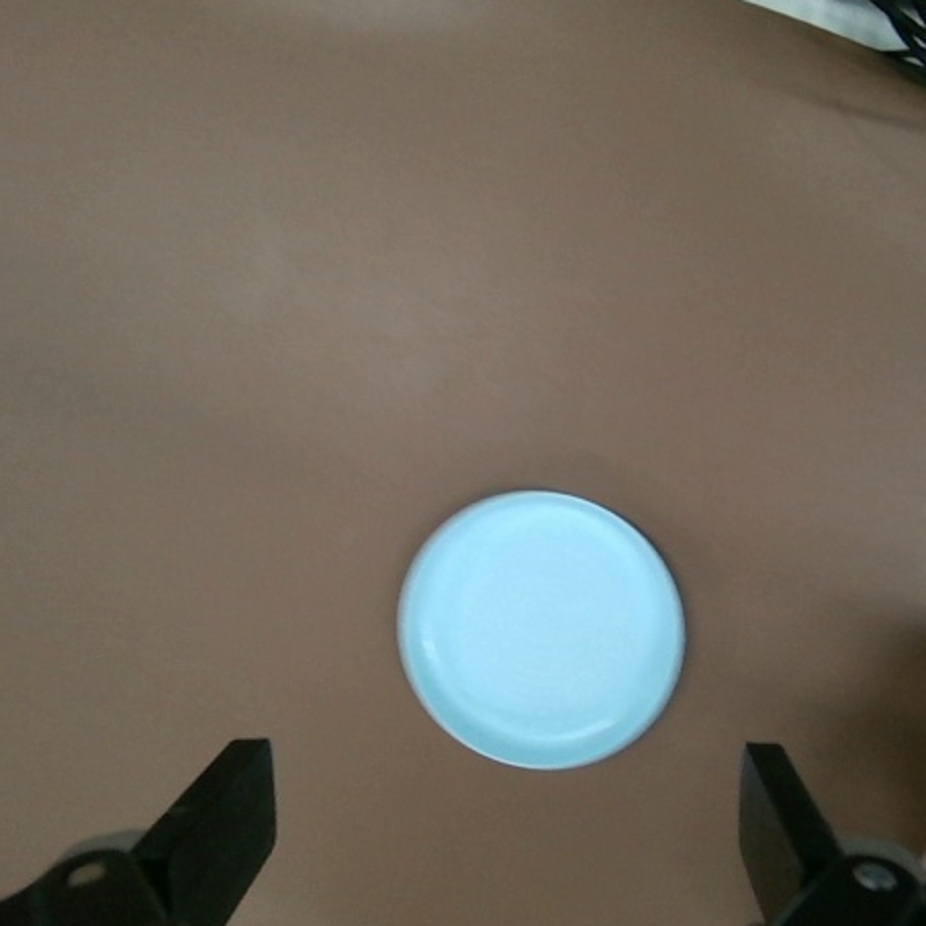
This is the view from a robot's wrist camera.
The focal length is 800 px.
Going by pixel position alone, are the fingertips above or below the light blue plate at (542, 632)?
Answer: below
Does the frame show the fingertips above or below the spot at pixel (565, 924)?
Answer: above
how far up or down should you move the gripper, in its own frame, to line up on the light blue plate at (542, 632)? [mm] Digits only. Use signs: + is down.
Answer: 68
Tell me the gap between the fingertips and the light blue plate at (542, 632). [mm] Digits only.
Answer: 373
